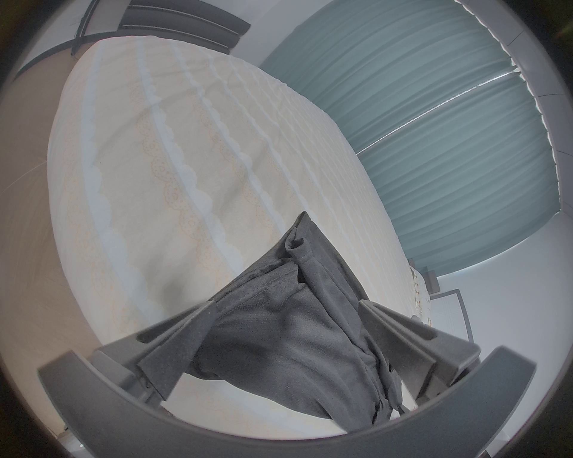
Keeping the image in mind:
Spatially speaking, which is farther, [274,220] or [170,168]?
[274,220]

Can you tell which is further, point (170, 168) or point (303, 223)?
point (303, 223)

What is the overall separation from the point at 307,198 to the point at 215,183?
0.511ft

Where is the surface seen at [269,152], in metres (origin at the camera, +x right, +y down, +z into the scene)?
(-0.025, -0.119, 0.225)

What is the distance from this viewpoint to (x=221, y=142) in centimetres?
16.2

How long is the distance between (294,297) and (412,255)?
6.480 ft

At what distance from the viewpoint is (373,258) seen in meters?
0.405

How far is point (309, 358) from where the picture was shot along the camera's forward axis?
12.0 cm

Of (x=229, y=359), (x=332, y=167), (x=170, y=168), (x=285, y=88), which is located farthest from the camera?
(x=285, y=88)

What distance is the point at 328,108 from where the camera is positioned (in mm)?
1292

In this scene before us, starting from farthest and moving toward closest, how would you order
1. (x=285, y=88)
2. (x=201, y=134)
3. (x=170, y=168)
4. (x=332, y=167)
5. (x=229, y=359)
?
(x=285, y=88)
(x=332, y=167)
(x=201, y=134)
(x=170, y=168)
(x=229, y=359)

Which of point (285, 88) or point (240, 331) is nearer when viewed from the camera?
point (240, 331)

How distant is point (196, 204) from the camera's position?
0.396 feet

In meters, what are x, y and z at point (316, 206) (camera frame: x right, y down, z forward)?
(0.054, -0.040, 0.268)

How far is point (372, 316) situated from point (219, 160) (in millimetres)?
188

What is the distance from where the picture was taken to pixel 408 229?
1.382 meters

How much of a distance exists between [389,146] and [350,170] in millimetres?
1018

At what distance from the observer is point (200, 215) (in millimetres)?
120

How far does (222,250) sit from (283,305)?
0.073 meters

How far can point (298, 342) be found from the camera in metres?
0.122

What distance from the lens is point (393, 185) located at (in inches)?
51.47

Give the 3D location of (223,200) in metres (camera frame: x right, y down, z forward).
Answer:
(-0.060, -0.028, 0.141)

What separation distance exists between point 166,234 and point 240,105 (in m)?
0.251
